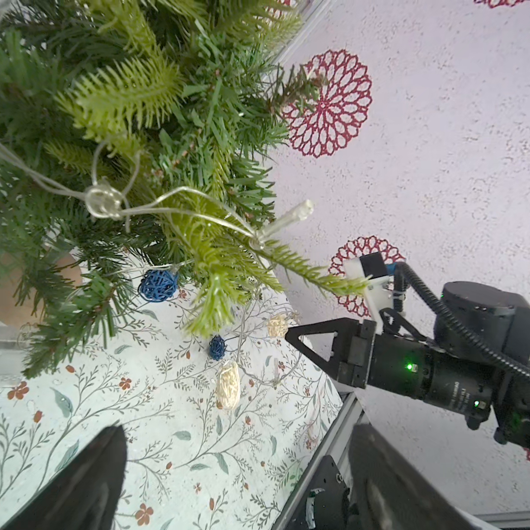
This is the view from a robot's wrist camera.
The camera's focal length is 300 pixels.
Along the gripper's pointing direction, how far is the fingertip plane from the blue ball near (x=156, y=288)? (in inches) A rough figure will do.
6 inches

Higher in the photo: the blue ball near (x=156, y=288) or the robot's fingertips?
The blue ball near (x=156, y=288)

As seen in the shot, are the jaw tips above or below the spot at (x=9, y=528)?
Above

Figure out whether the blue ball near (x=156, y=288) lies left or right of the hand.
Left

